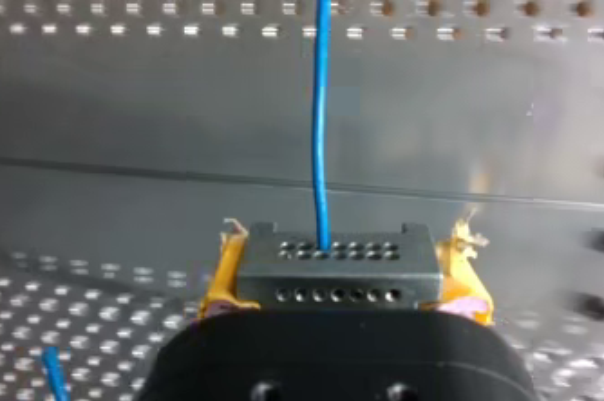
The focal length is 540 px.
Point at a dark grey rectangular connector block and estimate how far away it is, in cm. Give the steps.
Position in the image: (377, 271)
Opposite edges: (241, 266), (438, 266)
Span in pixels = 438 - 241 = 197 px
True span: about 4.1 cm
Distance = focal length * true span / span in pixels = 540 * 4.1 / 197 = 11.2 cm
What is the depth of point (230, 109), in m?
0.265
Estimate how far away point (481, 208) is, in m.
0.245
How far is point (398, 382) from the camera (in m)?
0.075
